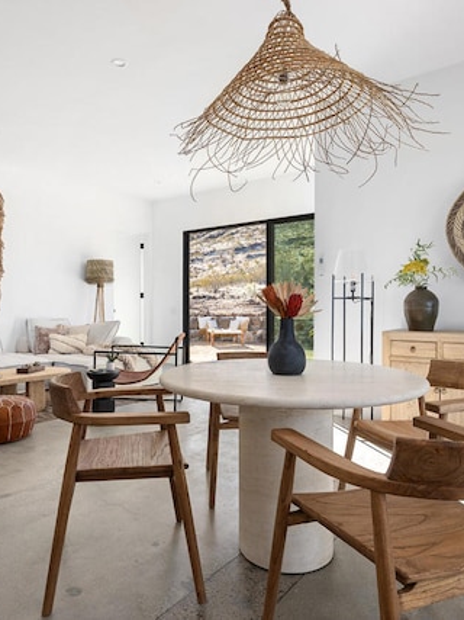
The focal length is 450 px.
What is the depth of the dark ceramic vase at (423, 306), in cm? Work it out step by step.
Edge pixels: (421, 286), (421, 331)
Real size ≈ 33.2 cm
Size in pixels = 331 - 286 = 45 px
Depth = focal length * real size / size in pixels = 450 * 33.2 / 45 = 332.0 cm
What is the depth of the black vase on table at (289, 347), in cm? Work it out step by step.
Edge pixels: (286, 317), (286, 375)
Real size ≈ 23.4 cm
Size in pixels = 375 - 317 = 58 px
Depth = focal length * real size / size in pixels = 450 * 23.4 / 58 = 181.6 cm
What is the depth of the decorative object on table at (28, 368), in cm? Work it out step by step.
Edge pixels: (16, 371), (44, 366)
Real size ≈ 26.7 cm
Size in pixels = sqrt((44 - 16)^2 + (371 - 366)^2) = 28 px
Depth = focal length * real size / size in pixels = 450 * 26.7 / 28 = 429.1 cm
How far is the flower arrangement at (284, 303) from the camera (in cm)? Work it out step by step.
Edge pixels: (258, 296), (314, 296)
Real size ≈ 22.6 cm
Size in pixels = 314 - 258 = 56 px
Depth = focal length * real size / size in pixels = 450 * 22.6 / 56 = 181.6 cm
